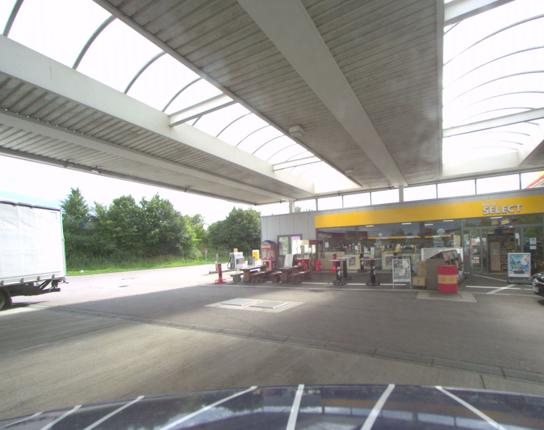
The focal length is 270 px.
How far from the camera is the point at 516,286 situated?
8.82 meters

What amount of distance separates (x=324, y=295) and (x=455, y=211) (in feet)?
28.1

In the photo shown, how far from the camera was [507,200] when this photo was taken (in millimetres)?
11666

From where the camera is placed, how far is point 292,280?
41.4ft

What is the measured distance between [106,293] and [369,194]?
1524 centimetres

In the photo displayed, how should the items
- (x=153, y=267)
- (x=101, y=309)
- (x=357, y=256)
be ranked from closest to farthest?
(x=101, y=309) < (x=357, y=256) < (x=153, y=267)

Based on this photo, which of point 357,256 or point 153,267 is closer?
point 357,256

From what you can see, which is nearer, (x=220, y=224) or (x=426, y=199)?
(x=426, y=199)

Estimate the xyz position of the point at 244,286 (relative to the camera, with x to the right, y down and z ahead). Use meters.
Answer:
(-1.36, 3.69, 13.74)

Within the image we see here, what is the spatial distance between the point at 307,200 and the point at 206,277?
348 inches

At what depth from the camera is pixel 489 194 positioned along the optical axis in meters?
12.1

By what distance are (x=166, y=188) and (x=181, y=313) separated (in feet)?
27.8

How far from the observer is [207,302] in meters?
9.36

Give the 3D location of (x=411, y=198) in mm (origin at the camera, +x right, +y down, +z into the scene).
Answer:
(7814, -909, 14334)

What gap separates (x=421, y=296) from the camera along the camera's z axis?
27.6 ft

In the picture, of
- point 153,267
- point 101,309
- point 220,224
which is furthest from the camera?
point 220,224

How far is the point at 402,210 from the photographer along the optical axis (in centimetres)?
1432

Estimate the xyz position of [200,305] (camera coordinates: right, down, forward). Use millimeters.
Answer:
(-2350, 3026, 8939)

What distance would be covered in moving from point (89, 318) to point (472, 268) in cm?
1620

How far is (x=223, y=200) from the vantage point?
701 inches

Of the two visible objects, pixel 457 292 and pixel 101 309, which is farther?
pixel 101 309

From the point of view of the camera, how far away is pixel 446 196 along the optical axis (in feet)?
44.0

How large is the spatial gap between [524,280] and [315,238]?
35.1 ft
